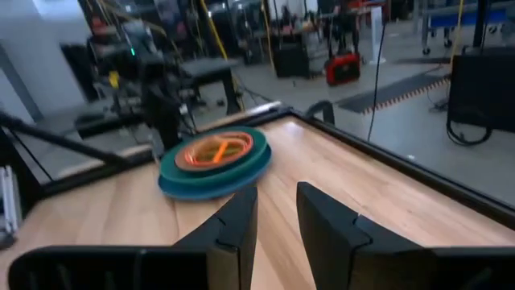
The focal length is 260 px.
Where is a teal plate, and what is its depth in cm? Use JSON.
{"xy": [219, 176], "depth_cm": 49.2}
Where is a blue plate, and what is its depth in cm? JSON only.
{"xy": [175, 190], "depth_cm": 51.4}
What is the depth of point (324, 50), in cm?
483.3
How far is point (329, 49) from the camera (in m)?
4.107
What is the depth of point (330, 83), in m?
3.770
